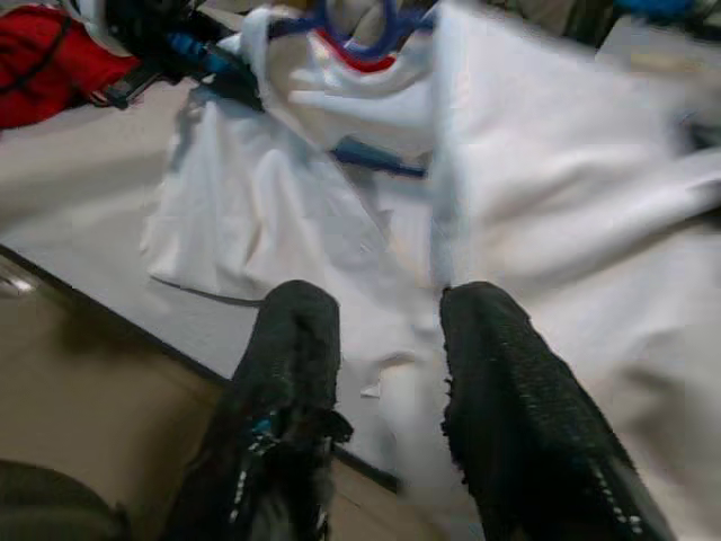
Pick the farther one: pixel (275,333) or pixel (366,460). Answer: I'd go with pixel (366,460).
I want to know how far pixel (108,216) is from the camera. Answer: It's 40.6 cm away.
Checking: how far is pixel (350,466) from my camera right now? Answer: Depth: 25.0 cm.
